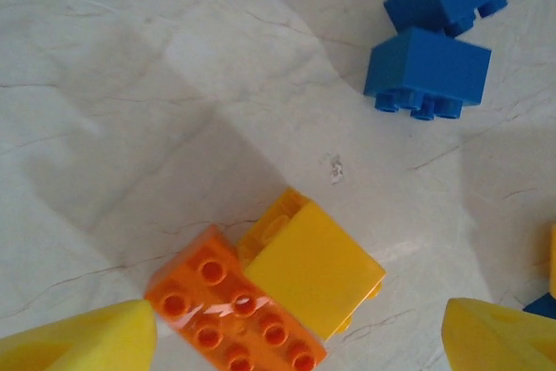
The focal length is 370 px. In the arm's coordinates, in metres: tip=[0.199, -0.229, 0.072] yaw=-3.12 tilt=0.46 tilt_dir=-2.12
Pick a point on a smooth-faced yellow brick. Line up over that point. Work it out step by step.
Smooth-faced yellow brick: at (310, 273)
Spot straight below the gripper: (278, 285)
Error right in the picture ≈ 0.010 m
Error up in the picture ≈ 0.003 m
Picture right, in the arm's axes = (cos(yaw), sin(yaw)) = (cos(-3.12), sin(-3.12)) = (-1.000, -0.022)
Picture up, in the arm's axes = (-sin(yaw), cos(yaw)) = (0.022, -1.000)
Move = error right × picture right + error up × picture up = 0.010 × (-1.000, -0.022) + 0.003 × (0.022, -1.000) = (-0.010, -0.003) m
New position = tip + move = (0.199, -0.229) + (-0.010, -0.003) = (0.189, -0.232) m
Length of the move = √((-0.010)² + (-0.003)²) = 0.010 m
Lined up already (within 0.02 m)? 0.010 < 0.02, so yes
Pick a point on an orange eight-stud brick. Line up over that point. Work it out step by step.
Orange eight-stud brick: at (235, 343)
Spot straight below the gripper: (278, 285)
Error right in the picture ≈ -0.014 m
Error up in the picture ≈ -0.024 m
Picture right, in the arm's axes = (cos(yaw), sin(yaw)) = (cos(-3.12), sin(-3.12)) = (-1.000, -0.022)
Picture up, in the arm's axes = (-sin(yaw), cos(yaw)) = (0.022, -1.000)
Move = error right × picture right + error up × picture up = -0.014 × (-1.000, -0.022) + (-0.024) × (0.022, -1.000) = (0.013, 0.024) m
New position = tip + move = (0.199, -0.229) + (0.013, 0.024) = (0.212, -0.205) m
Length of the move = √(0.013² + 0.024²) = 0.027 m
Lined up already (within 0.02 m)? 0.027 ≥ 0.02, so no
